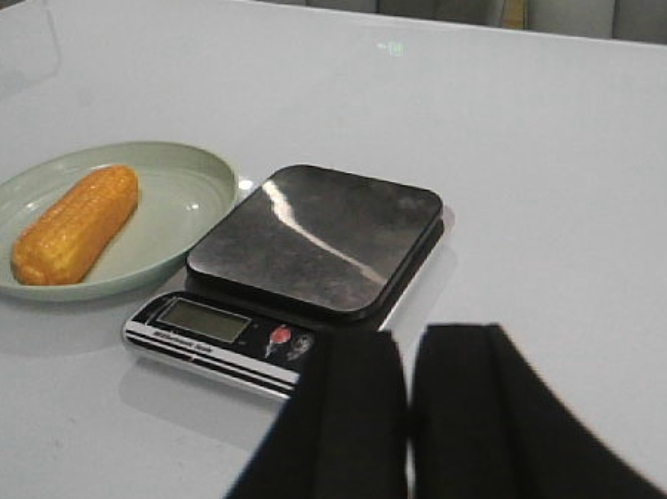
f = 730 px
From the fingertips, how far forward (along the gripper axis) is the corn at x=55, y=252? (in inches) 13.0 in
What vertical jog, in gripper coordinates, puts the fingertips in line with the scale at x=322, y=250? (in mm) down by 134 mm
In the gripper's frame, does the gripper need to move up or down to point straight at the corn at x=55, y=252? down
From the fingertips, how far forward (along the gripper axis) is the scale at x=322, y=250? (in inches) 12.7 in
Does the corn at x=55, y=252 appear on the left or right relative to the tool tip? left
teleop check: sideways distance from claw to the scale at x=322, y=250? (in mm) left by 50 mm
